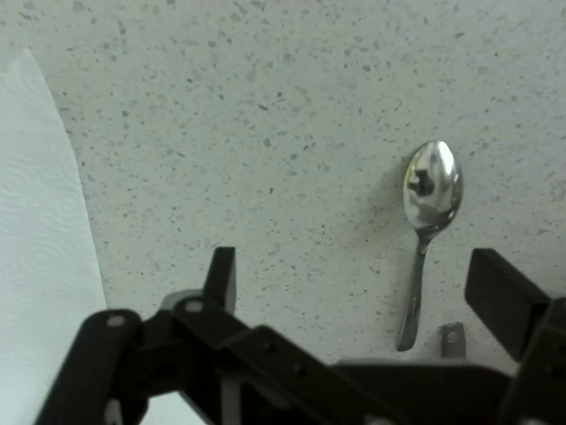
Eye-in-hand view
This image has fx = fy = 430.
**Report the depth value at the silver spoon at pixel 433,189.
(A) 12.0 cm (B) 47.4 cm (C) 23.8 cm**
(C) 23.8 cm

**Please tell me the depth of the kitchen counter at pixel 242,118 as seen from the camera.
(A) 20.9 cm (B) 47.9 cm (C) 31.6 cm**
(A) 20.9 cm

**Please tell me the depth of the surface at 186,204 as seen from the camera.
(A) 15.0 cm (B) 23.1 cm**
(B) 23.1 cm

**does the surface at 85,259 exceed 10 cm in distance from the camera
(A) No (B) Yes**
(B) Yes

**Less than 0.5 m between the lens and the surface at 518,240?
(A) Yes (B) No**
(A) Yes

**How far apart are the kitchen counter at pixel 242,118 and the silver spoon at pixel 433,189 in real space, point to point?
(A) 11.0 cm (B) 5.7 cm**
(A) 11.0 cm

